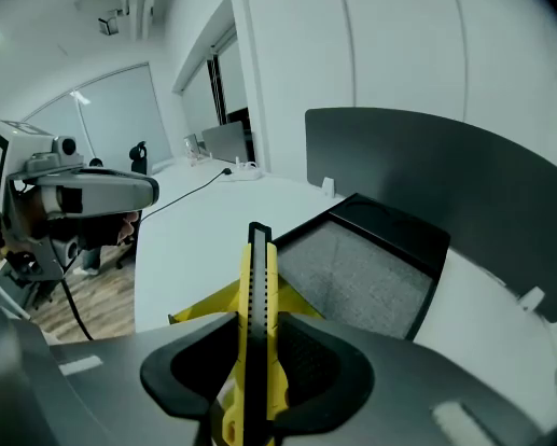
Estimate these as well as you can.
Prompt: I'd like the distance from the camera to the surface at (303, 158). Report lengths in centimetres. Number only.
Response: 68

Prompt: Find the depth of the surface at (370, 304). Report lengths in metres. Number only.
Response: 0.16

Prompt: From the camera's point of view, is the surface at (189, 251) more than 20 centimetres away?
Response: Yep

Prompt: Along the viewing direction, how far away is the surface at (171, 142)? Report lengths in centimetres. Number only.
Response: 215

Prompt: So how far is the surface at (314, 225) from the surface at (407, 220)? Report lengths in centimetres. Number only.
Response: 17

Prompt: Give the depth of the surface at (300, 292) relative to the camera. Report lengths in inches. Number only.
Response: 7

